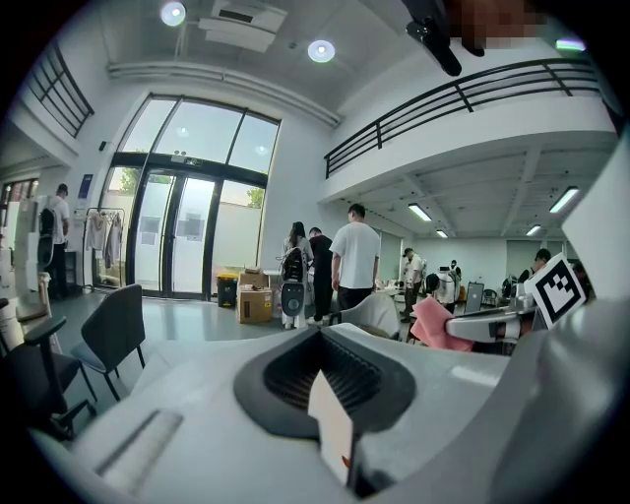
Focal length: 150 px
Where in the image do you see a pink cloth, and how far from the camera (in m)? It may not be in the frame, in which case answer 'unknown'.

<438, 326>, 0.18 m

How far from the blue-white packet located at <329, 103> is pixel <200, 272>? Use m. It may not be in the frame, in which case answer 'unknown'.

unknown

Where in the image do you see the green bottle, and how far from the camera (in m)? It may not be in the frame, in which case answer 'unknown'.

unknown

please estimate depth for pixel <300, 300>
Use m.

1.86 m

